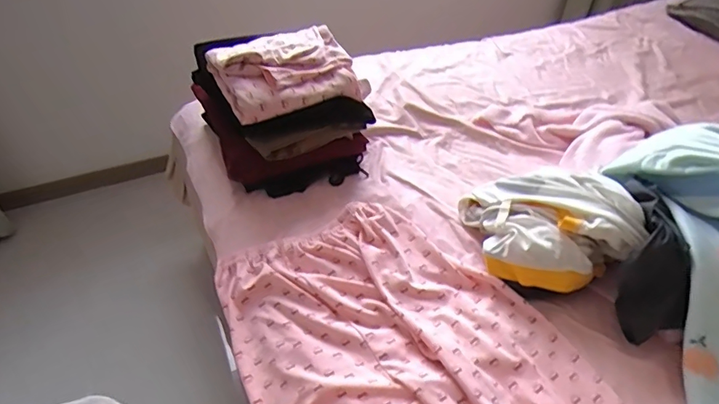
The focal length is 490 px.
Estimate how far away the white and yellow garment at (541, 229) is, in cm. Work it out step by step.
Edge pixels: (458, 215), (645, 215)
Real size ≈ 28.2 cm
Apparent size = 645 - 458 = 187 px
Depth = focal length · real size / apparent size = 490 · 28.2 / 187 = 73.9 cm
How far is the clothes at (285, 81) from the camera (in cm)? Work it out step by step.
Edge pixels: (218, 86), (352, 59)
Real size ≈ 24.0 cm
Apparent size = √((352 - 218)² + (86 - 59)²) = 137 px
Depth = focal length · real size / apparent size = 490 · 24.0 / 137 = 85.8 cm
